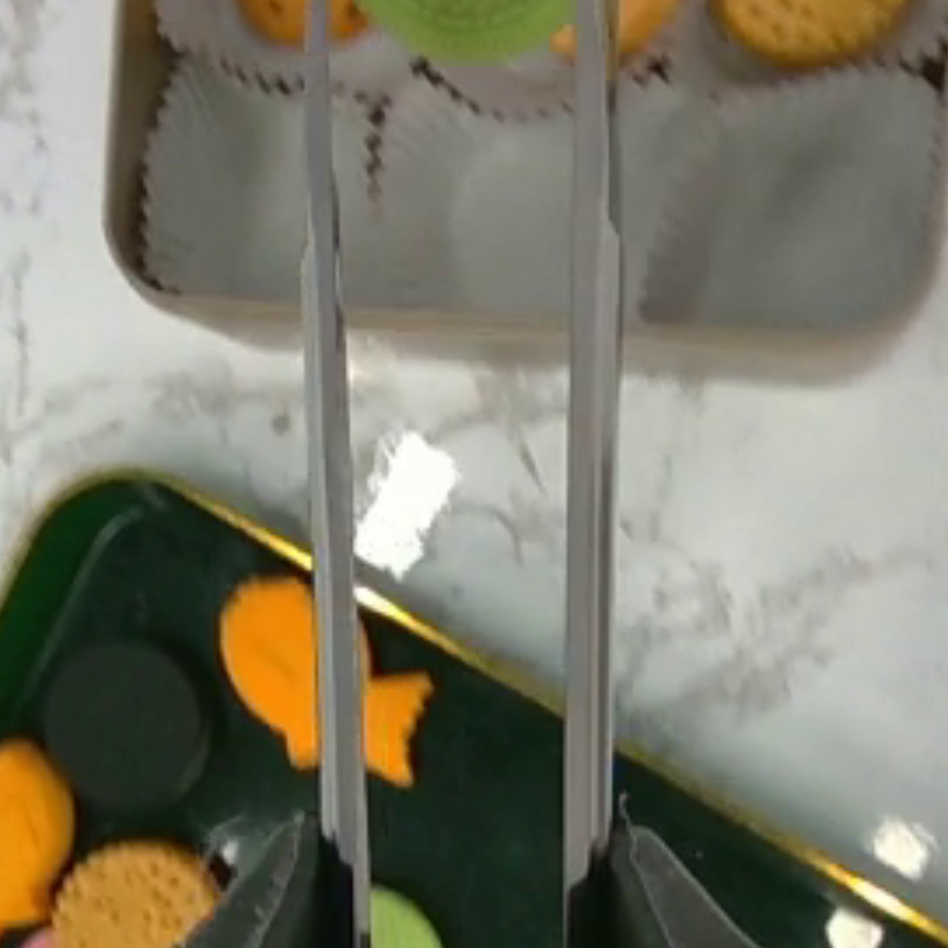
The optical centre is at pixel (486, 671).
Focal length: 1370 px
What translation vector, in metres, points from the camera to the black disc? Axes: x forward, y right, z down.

(0.361, -0.095, 0.011)

